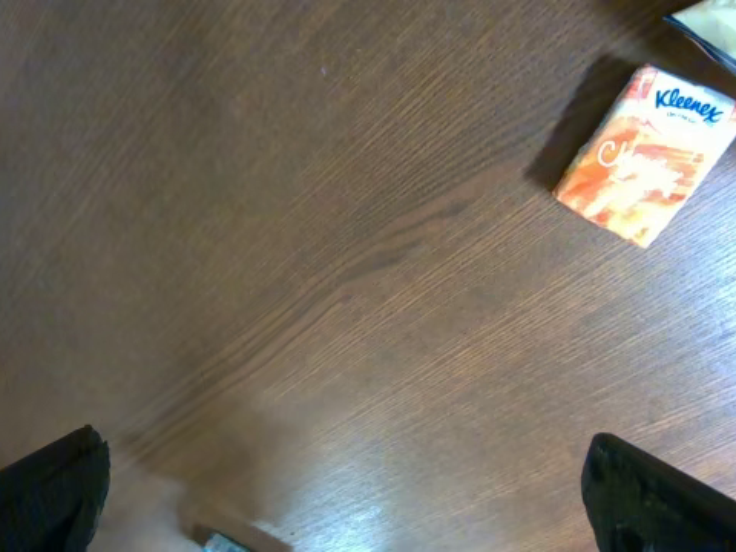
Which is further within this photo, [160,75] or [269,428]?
[269,428]

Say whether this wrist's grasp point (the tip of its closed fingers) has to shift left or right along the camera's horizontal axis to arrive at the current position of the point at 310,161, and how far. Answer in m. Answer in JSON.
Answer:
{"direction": "left", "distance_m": 0.032}

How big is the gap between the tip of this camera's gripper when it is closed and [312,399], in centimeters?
28.6

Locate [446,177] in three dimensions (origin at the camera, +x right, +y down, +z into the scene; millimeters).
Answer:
(46, -58, 297)

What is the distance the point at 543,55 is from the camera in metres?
0.27

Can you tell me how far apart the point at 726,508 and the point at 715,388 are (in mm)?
288

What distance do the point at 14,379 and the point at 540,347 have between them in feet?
1.50

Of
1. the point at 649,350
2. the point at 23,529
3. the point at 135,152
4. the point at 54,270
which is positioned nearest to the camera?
the point at 23,529

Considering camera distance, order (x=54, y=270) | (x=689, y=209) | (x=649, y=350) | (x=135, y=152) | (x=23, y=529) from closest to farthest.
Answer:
(x=23, y=529) < (x=689, y=209) < (x=649, y=350) < (x=135, y=152) < (x=54, y=270)

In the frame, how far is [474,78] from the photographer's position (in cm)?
27.6

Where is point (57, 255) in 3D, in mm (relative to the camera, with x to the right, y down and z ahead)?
(-248, -16, 382)

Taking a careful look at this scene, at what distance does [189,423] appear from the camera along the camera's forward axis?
409 mm

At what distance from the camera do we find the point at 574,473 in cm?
34.4

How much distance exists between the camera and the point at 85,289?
387mm

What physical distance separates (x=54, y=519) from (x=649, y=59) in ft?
0.99

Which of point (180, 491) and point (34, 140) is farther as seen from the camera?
point (180, 491)

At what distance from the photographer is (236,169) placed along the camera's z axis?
0.32m

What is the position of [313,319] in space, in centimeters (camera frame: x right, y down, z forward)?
(-3.9, 3.1, 34.9)

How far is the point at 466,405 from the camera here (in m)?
0.34

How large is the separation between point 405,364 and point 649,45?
0.23 meters

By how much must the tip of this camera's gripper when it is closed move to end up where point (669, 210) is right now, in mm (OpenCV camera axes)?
(153, -67, 156)

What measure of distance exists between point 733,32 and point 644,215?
0.08 meters

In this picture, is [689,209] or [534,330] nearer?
[689,209]

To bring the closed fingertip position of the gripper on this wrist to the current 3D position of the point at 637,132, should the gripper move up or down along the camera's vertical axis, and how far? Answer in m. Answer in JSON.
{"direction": "up", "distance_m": 0.104}

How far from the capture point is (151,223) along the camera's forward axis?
353 mm

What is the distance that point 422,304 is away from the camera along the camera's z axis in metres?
0.33

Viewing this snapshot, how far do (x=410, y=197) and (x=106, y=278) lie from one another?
0.809 ft
